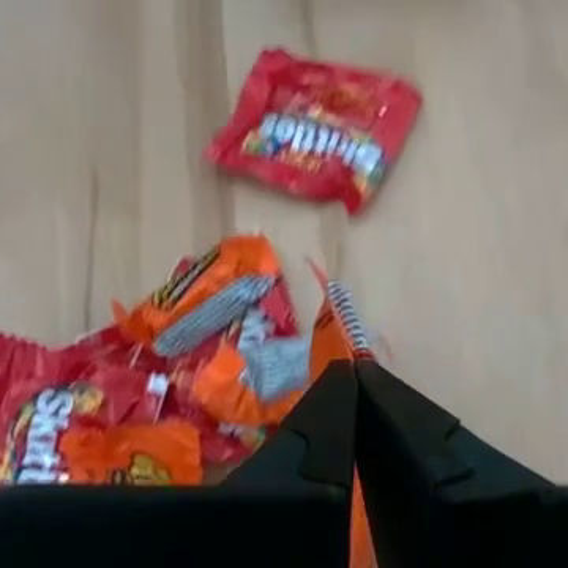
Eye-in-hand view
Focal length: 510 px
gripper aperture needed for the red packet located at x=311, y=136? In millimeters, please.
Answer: 81 mm.
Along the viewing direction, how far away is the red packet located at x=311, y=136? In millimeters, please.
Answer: 230 mm.
